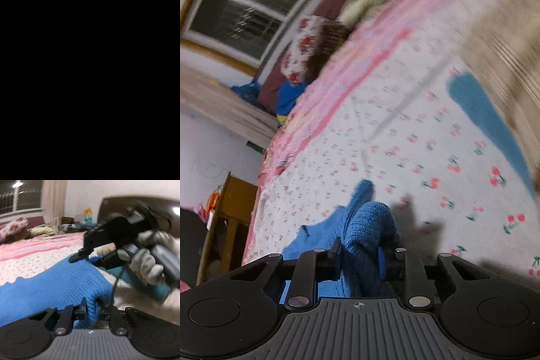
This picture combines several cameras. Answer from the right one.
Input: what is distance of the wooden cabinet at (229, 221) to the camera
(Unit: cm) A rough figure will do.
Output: It's roughly 126 cm from the lens.
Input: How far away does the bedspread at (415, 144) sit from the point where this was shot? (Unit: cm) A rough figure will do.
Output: Its depth is about 24 cm.
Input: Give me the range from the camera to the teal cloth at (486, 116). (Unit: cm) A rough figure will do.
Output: Maybe 13 cm.
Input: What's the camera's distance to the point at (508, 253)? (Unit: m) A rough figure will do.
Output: I'd say 0.11 m.
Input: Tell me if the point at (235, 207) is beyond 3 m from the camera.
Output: No
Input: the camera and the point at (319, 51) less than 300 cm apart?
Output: Yes
